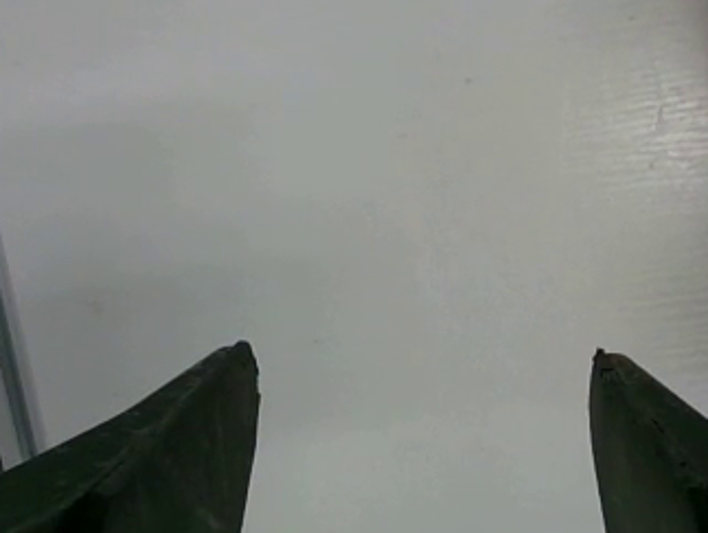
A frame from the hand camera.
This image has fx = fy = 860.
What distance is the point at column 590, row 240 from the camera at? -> 35.1 centimetres
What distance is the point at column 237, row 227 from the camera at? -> 37.1 centimetres
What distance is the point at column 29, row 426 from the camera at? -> 39.9 centimetres
